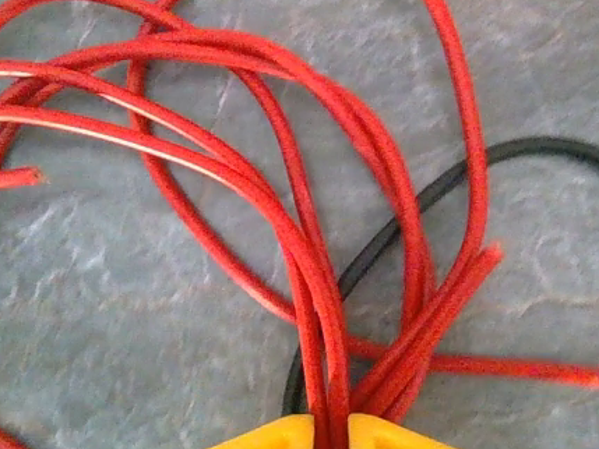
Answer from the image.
estimated depth of the point at (493, 92): 10 centimeters
the point at (182, 180) camera depth: 11 centimeters
est. distance the point at (158, 105) to the point at (493, 92): 6 centimeters
